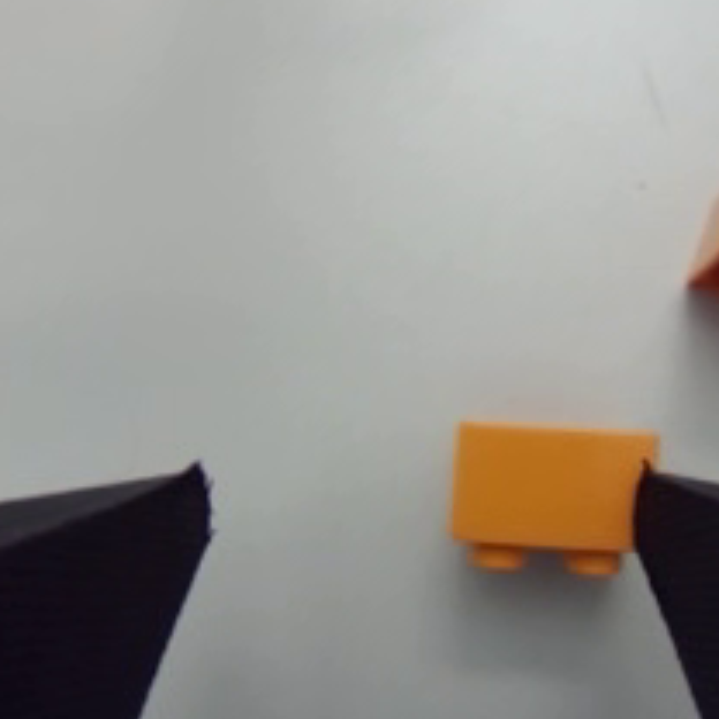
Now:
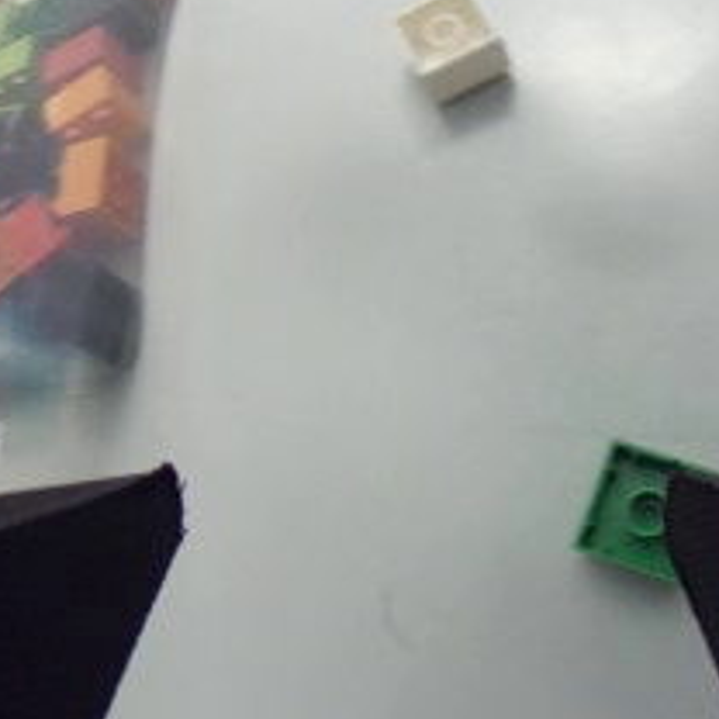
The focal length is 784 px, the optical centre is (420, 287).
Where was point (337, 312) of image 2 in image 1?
out of view
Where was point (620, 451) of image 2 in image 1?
out of view
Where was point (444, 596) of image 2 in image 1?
out of view
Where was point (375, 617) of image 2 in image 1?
out of view
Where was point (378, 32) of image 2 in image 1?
out of view
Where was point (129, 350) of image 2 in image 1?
out of view
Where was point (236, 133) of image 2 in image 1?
out of view
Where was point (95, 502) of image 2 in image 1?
on the gripper
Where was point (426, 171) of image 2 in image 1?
out of view
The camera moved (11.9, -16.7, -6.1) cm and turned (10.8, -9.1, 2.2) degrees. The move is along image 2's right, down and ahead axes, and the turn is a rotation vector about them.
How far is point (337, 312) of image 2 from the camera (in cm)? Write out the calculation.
In image 1: out of view, so can't triangulate
Estimated depth ≈ 26.4 cm
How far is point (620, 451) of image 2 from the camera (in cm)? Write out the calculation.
In image 1: out of view, so can't triangulate
Estimated depth ≈ 20.5 cm
